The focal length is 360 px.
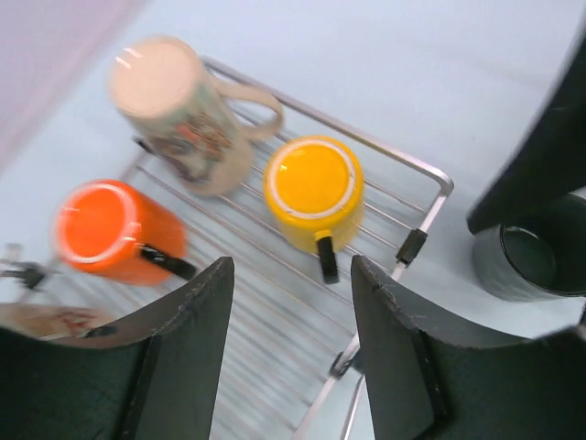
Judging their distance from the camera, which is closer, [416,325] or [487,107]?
[416,325]

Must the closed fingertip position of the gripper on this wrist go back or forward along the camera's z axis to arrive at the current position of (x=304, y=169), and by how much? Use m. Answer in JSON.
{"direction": "forward", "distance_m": 0.144}

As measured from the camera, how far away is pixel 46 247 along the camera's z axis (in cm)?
44.5

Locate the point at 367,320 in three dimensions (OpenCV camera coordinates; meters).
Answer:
(0.024, 0.033, 0.120)

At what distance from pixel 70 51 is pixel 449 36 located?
0.537 meters

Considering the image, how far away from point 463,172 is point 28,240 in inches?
21.27

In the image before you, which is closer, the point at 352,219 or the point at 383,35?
the point at 352,219

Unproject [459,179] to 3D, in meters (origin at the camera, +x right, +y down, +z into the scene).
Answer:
(0.186, -0.050, 0.406)

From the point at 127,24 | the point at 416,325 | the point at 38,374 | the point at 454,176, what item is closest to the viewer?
the point at 38,374

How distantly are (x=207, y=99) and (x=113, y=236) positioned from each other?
0.137 meters

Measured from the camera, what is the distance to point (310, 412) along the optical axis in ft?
0.949

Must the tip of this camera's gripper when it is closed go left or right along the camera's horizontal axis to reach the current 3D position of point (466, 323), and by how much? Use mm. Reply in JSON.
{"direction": "right", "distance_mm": 41}

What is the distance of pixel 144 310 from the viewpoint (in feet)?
0.303

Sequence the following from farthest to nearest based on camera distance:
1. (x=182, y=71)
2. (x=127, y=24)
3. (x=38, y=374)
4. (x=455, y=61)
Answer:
(x=127, y=24) > (x=455, y=61) > (x=182, y=71) > (x=38, y=374)

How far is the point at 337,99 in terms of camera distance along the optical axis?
0.460 meters

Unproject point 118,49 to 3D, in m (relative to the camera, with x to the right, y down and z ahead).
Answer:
(-0.272, -0.266, 0.543)

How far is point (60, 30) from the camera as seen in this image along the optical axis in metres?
0.497

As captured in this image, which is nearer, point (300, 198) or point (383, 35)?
point (300, 198)

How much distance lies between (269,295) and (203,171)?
14.8 cm

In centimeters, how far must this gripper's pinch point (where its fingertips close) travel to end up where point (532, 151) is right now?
12.1

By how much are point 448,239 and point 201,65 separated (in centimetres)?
29.7

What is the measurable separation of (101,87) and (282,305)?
419 millimetres

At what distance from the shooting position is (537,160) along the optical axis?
164mm

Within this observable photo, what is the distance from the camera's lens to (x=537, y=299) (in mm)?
313

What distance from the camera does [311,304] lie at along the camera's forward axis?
0.380m

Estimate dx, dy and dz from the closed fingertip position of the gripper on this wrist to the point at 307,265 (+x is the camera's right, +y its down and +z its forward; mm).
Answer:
(14, 29, 245)

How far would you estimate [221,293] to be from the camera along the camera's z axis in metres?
0.128
